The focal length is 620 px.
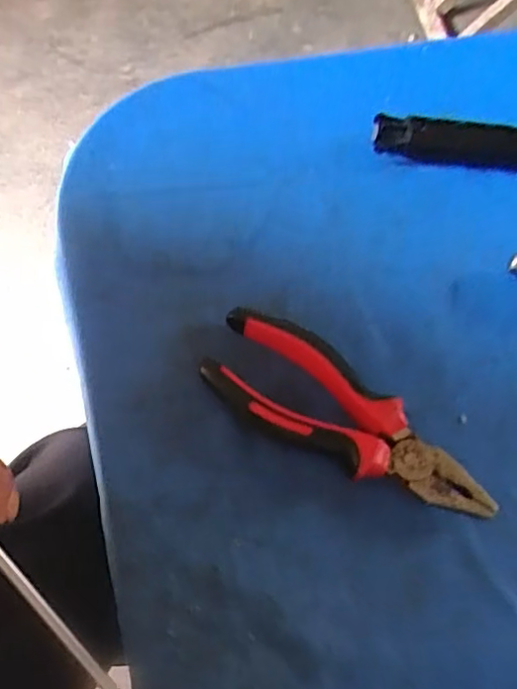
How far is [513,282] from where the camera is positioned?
38.1 cm

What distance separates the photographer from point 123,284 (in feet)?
1.151

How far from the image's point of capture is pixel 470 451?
1.114 ft

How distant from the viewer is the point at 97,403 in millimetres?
318

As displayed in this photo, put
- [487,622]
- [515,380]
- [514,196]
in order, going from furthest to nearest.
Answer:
[514,196] → [515,380] → [487,622]

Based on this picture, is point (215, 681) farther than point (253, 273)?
No

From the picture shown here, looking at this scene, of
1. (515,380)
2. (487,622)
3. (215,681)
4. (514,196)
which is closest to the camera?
(215,681)

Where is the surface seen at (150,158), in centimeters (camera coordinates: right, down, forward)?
(-6.5, -10.1, 38.9)

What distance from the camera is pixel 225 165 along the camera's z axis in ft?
1.266

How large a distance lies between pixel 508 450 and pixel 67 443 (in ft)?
0.814

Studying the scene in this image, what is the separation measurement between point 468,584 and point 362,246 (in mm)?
194

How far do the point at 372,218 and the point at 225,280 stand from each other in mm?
95

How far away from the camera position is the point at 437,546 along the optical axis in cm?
31.4

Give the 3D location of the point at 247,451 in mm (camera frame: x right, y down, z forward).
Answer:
(-6, 57, 316)

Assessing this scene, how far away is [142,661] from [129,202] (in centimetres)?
25.3

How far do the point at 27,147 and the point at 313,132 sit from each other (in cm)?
91.4

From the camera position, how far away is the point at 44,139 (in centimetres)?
117.1

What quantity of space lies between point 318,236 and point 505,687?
0.258 meters

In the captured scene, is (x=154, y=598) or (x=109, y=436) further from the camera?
(x=109, y=436)

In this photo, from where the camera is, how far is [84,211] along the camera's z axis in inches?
14.53

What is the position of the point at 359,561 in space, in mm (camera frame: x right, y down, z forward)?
(50, 109, 301)

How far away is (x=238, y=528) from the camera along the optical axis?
11.75 inches

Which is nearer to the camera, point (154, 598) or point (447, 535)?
point (154, 598)
